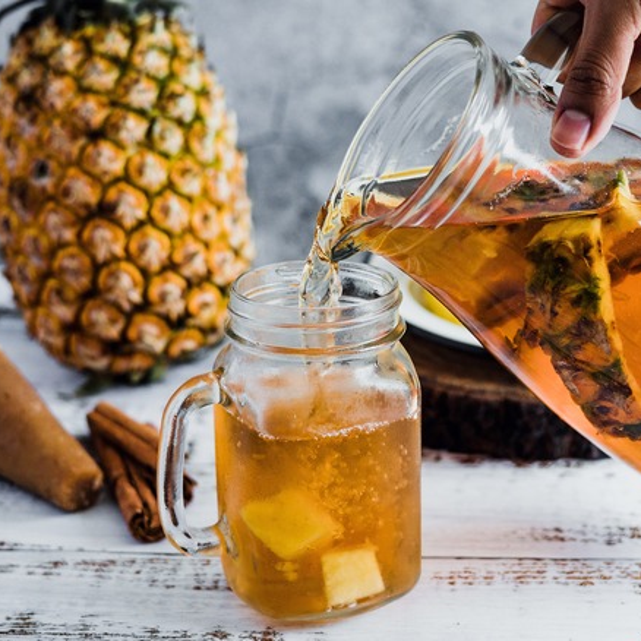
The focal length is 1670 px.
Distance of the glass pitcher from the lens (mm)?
597

